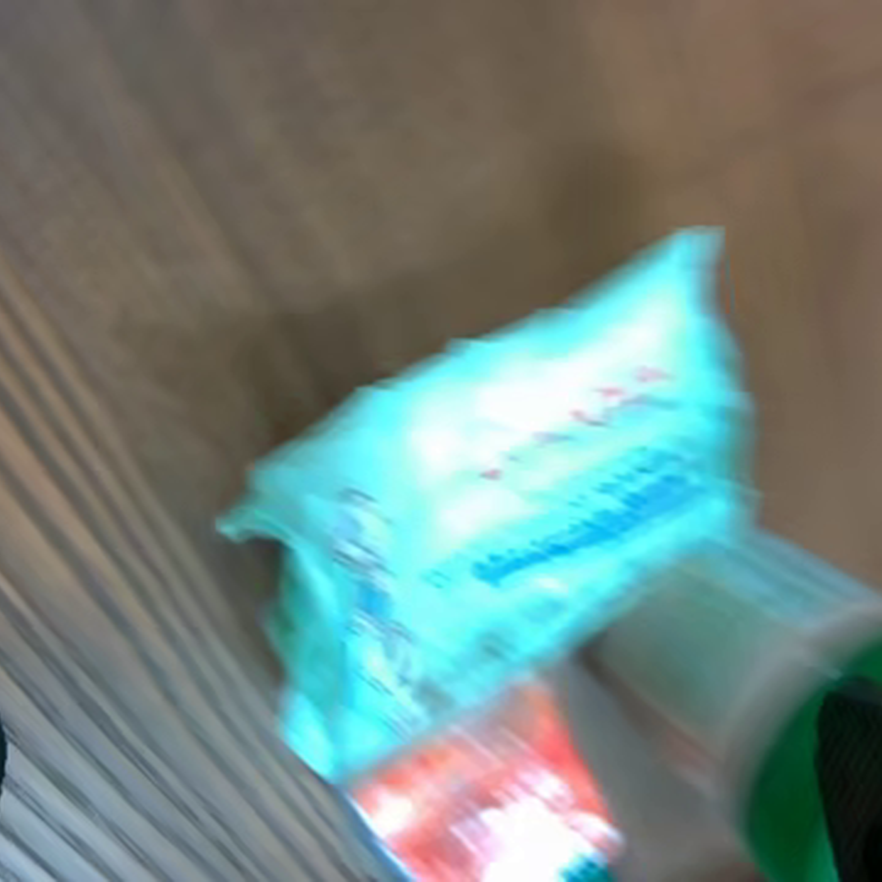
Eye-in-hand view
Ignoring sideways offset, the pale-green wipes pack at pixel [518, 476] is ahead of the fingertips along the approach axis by 2.9 inches.
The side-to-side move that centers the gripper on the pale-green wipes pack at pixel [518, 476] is 0.9 inches right.
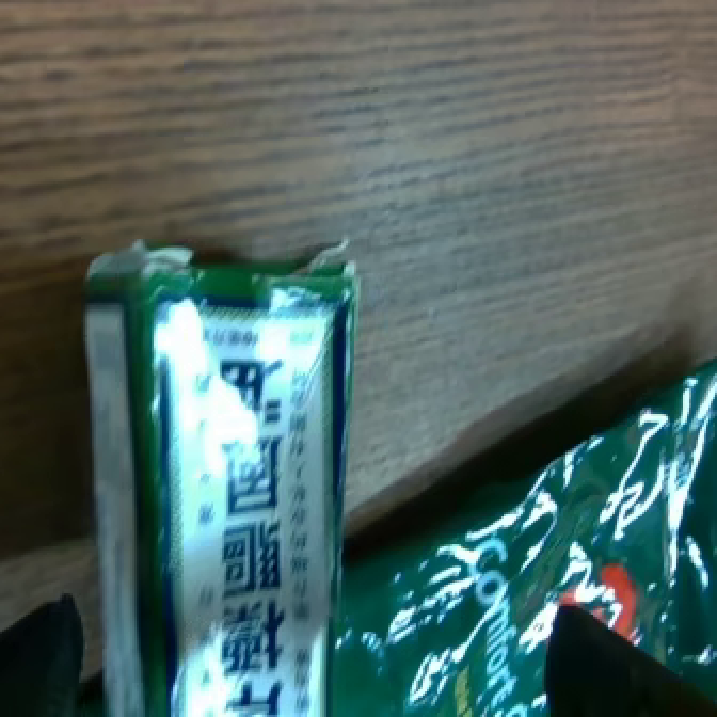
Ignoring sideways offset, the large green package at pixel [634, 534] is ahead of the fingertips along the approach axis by 2.6 inches.
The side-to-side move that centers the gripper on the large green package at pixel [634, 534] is 3.1 inches right.
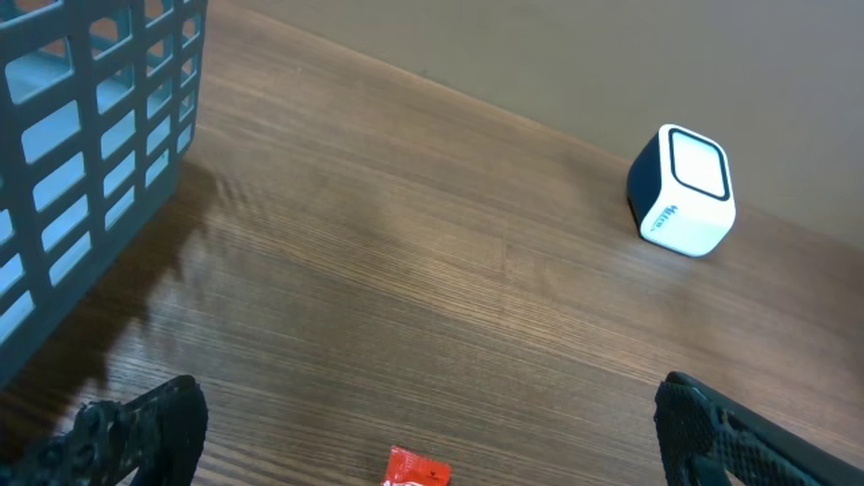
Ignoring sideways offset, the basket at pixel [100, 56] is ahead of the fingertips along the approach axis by 4.0 inches.
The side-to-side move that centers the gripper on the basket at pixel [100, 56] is 4.8 inches left.
